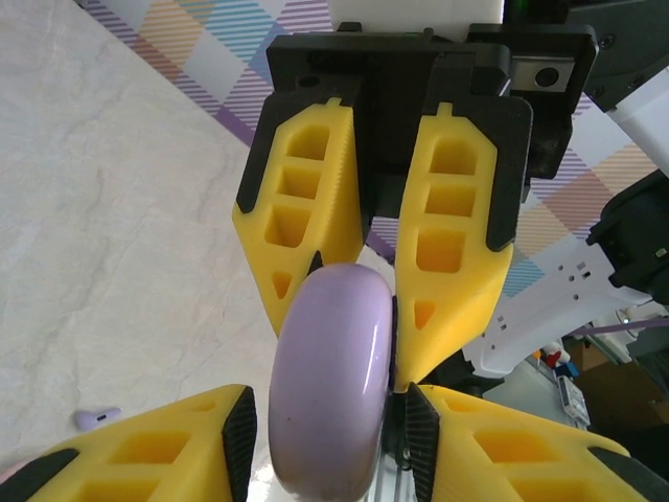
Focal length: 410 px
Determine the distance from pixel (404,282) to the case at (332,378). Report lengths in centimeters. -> Estimated: 2.9 centimeters.
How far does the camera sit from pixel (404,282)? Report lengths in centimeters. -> Around 9.2 centimeters.
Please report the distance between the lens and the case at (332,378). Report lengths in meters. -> Its depth is about 0.074 meters.
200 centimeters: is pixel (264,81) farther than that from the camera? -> No
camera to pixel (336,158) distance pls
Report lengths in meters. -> Around 0.106 meters.
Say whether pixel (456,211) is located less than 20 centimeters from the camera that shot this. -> Yes
